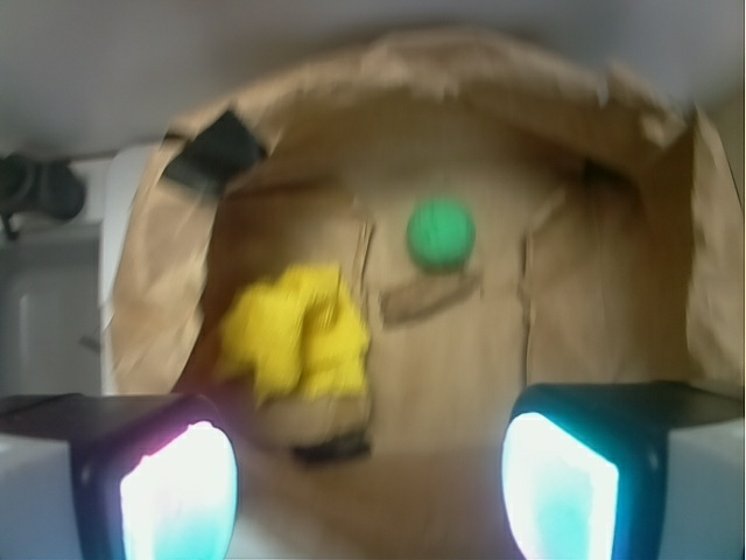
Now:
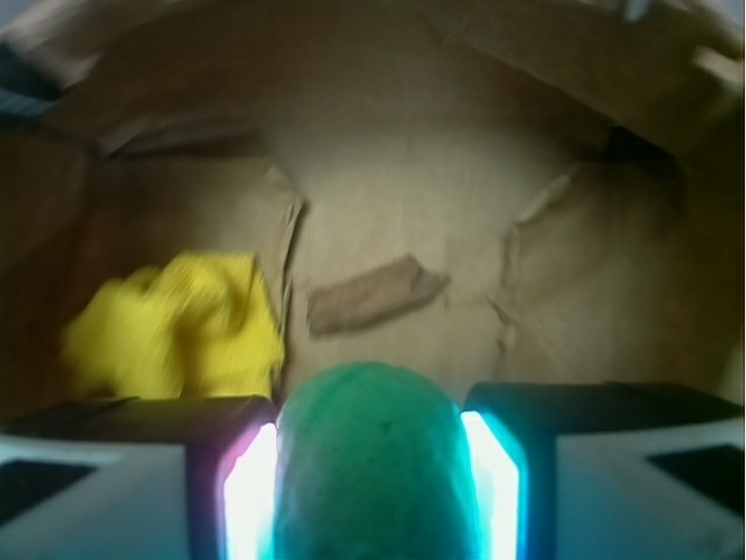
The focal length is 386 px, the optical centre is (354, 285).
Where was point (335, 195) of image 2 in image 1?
[393, 218]
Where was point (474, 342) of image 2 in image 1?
[505, 321]
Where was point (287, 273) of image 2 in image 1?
[363, 279]
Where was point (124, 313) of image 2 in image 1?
[269, 309]
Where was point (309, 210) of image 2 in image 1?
[375, 231]
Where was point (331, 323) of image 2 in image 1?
[402, 313]
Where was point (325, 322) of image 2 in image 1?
[397, 313]
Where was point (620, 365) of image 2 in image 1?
[613, 329]
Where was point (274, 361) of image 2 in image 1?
[362, 346]
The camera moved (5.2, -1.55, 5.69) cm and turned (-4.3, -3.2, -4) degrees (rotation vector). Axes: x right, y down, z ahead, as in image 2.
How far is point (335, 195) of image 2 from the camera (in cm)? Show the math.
In image 1: (393, 218)
Lens distortion: small
Without the rotation = (393, 218) rotated by (4.3, 3.2, 4) degrees = (421, 191)
Disparity in x = 421 - 335 = 86 px
Pixels from centre = 421 - 354 = 67 px
Depth = (focal length * move right - pixels from centre * move ahead) / disparity = (386 * 5.2 - 67 * 5.69) / 86 = (2007.2 - 381.23) / 86 = 1625.97 / 86 = 18.9 cm
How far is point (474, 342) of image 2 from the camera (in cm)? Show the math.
In image 1: (505, 321)
Lens distortion: small
Without the rotation = (505, 321) rotated by (4.3, 3.2, 4) degrees = (528, 304)
Disparity in x = 528 - 474 = 54 px
Pixels from centre = 528 - 354 = 174 px
Depth = (focal length * move right - pixels from centre * move ahead) / disparity = (386 * 5.2 - 174 * 5.69) / 54 = (2007.2 - 990.06) / 54 = 1017.14 / 54 = 18.8 cm
